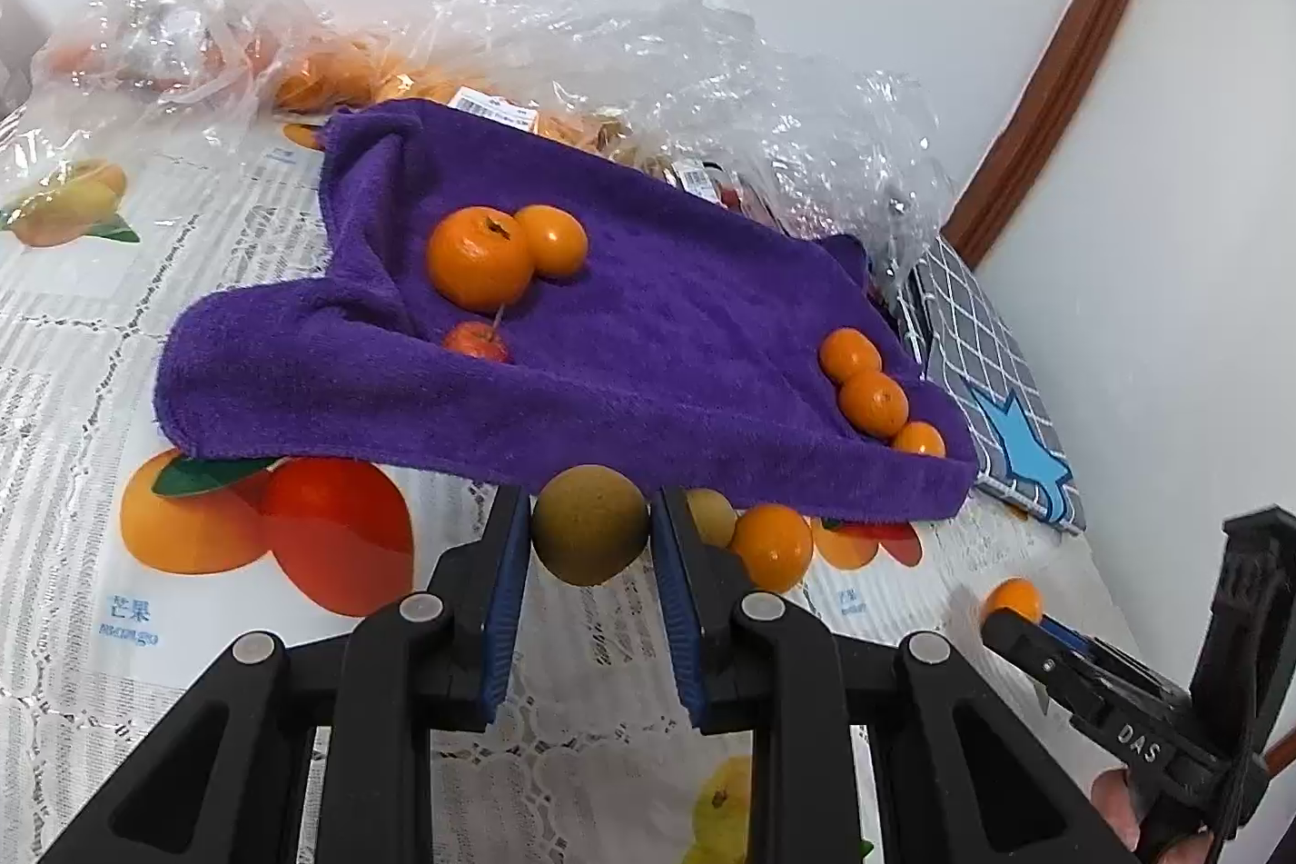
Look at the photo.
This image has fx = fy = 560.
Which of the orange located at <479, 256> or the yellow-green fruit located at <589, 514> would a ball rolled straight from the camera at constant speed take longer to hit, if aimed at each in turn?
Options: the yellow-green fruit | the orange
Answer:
the orange
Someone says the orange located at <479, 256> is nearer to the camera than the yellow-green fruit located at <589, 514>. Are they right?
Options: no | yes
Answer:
no
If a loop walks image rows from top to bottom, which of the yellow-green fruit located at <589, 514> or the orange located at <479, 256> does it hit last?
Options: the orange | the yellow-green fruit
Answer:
the yellow-green fruit
